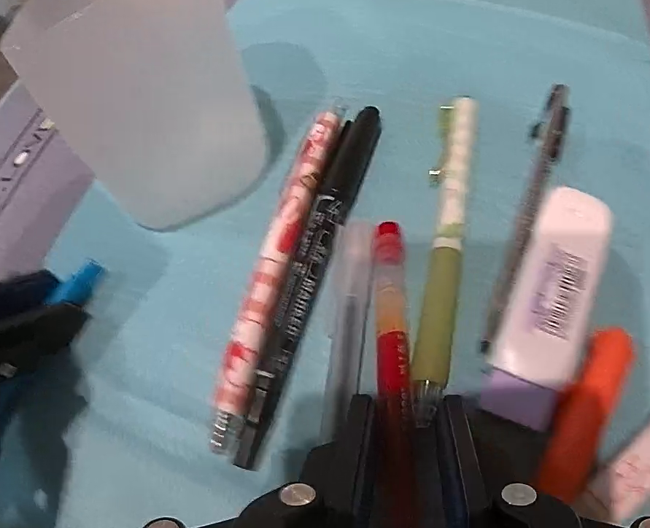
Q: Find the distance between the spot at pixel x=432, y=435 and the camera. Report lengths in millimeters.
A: about 117 mm
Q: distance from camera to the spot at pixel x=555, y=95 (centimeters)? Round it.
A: about 16 cm
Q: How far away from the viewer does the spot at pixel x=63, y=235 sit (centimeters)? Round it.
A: about 18 cm
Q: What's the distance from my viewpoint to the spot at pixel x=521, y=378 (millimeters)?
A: about 110 mm
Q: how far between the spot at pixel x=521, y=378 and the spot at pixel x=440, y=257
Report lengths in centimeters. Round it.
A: about 5 cm
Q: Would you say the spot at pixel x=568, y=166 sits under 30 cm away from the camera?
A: yes
